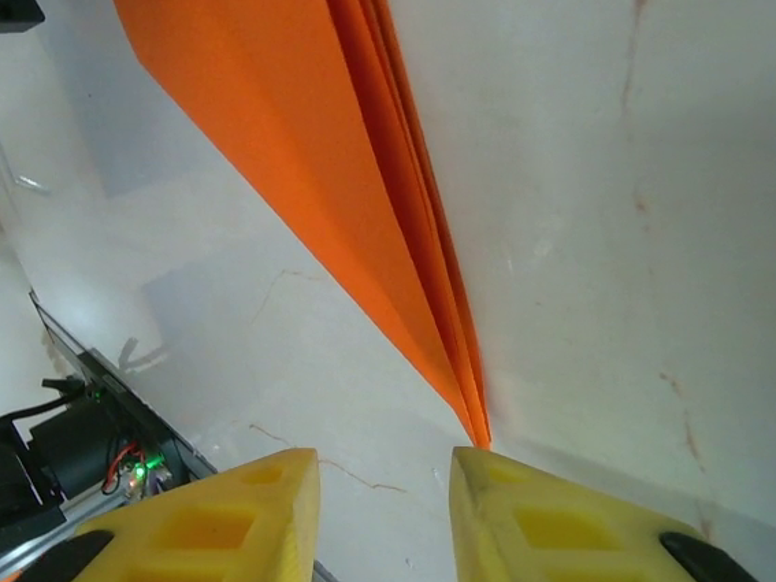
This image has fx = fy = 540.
Input: If the gripper were to line up with the partly orange paper sheet near (x=273, y=48), would it shift left or right? Reply in plain English.
Output: Relative to my fingers, the partly orange paper sheet near (x=273, y=48) is on my left.
Input: How far must the jaws travel forward to reach the level of the partly orange paper sheet near (x=273, y=48)? (in mm) Reply in plain English.
Output: The partly orange paper sheet near (x=273, y=48) lies ahead of the gripper tips, along the gripper axis, by 41 millimetres.
